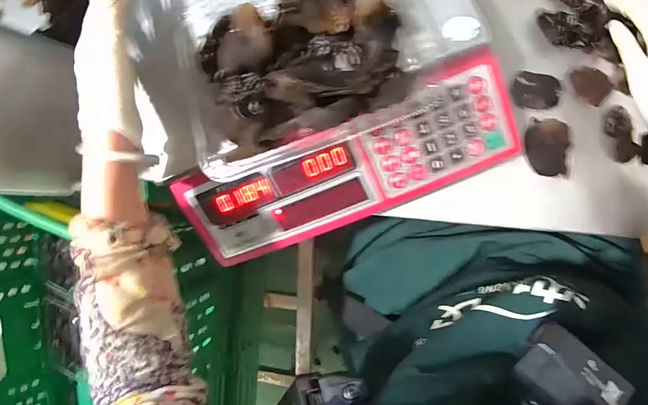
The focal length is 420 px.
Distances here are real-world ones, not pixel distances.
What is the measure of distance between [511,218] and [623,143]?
140 millimetres

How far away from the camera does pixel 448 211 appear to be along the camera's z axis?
1.295 feet

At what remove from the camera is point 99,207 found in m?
0.250

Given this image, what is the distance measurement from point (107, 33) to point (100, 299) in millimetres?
179

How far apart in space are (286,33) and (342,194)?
0.486 feet

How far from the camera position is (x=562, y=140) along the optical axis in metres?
0.336

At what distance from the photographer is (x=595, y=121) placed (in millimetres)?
340

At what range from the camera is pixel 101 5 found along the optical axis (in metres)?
0.221

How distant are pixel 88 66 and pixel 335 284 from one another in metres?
0.366

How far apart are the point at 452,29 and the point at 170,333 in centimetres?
30.8

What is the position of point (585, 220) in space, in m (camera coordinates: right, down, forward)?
(0.264, 0.026, 0.363)

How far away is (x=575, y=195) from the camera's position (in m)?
0.363

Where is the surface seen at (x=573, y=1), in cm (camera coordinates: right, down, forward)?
(25.3, -19.4, 32.6)

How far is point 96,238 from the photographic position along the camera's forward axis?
0.804ft

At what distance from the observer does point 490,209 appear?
0.386 m

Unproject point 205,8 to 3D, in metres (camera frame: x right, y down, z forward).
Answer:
(-0.102, -0.161, 0.312)

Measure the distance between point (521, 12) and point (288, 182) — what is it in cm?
28.7

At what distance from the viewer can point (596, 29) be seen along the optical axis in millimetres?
304
